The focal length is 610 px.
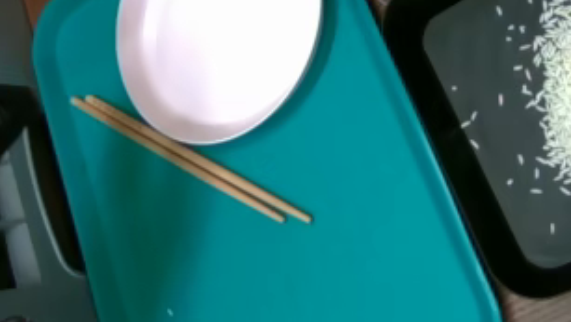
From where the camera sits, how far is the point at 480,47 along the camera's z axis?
352mm

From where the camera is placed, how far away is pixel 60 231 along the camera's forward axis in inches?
19.96

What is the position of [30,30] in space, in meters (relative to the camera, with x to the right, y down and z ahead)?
(-0.239, -0.124, 0.581)

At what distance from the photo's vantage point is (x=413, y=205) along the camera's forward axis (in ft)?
1.223

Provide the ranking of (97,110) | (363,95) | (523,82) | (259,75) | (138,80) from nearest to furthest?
(523,82), (363,95), (259,75), (138,80), (97,110)

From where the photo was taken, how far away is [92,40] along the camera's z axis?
535 mm

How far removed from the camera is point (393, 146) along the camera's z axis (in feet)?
1.250

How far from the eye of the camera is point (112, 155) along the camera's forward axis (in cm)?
51.4

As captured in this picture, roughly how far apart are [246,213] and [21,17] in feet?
1.029

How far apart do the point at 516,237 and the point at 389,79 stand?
0.408ft

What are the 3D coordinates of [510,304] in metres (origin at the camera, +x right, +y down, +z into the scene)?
(0.130, 0.082, 0.342)

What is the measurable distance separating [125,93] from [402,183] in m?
0.254

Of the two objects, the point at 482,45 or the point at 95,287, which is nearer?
the point at 482,45

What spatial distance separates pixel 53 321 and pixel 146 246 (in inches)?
3.32

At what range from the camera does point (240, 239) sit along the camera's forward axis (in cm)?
44.3

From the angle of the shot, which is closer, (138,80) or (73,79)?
(138,80)

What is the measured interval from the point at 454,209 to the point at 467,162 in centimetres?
3.0

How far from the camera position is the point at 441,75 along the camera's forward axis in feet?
1.195

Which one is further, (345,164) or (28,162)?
(28,162)

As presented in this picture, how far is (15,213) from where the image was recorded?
488 mm

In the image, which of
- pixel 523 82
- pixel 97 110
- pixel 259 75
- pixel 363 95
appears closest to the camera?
pixel 523 82

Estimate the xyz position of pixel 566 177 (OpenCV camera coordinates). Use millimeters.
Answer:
(156, 9, 324)

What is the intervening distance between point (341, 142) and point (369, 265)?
0.082 metres
